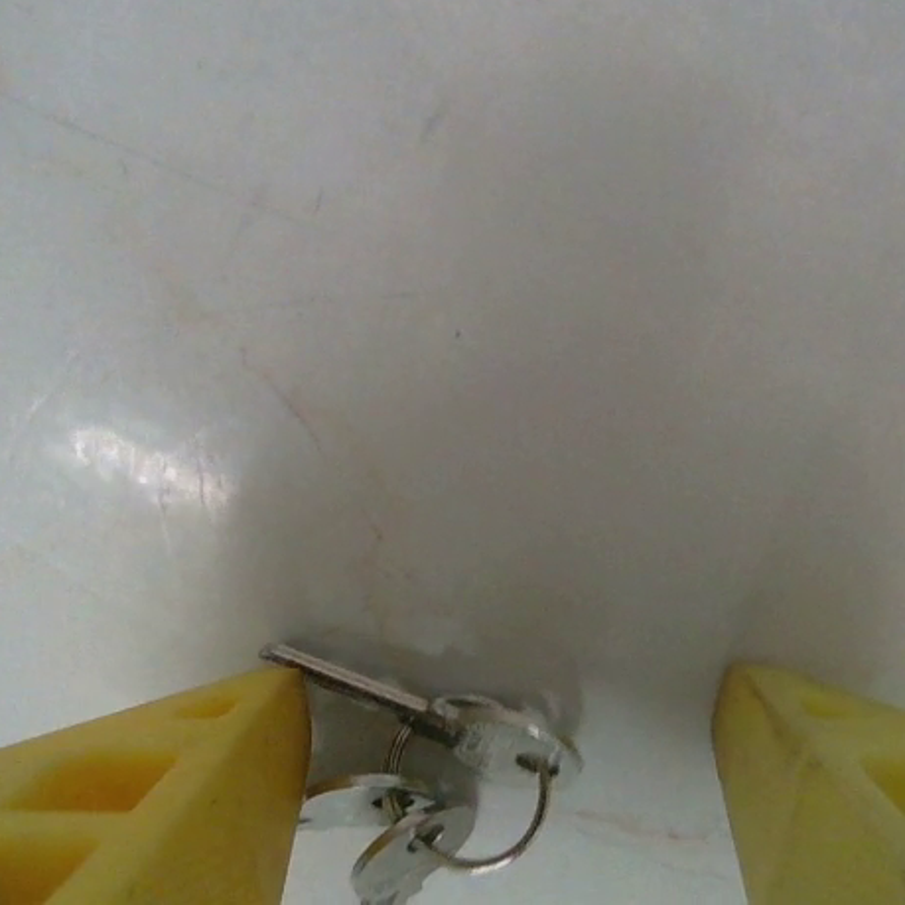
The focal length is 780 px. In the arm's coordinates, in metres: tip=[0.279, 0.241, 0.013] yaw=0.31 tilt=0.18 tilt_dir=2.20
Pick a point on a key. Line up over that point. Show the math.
Key: at (395, 866)
Going straight down, the gripper lands at: (518, 708)
Offset right in the image ≈ -0.014 m
Offset up in the image ≈ -0.018 m
Image right, in the arm's axes = (cos(yaw), sin(yaw)) = (cos(0.31), sin(0.31)) = (0.952, 0.305)
Image up, in the arm's axes = (-sin(yaw), cos(yaw)) = (-0.305, 0.952)
Move = offset right × image right + offset up × image up = -0.014 × (0.952, 0.305) + (-0.018) × (-0.305, 0.952) = (-0.008, -0.021) m
Goal = tip + move = (0.279, 0.241) + (-0.008, -0.021) = (0.271, 0.220) m
Length of the move = √((-0.008)² + (-0.021)²) = 0.022 m
Already lined up (within 0.02 m)? 0.022 ≥ 0.02, so no
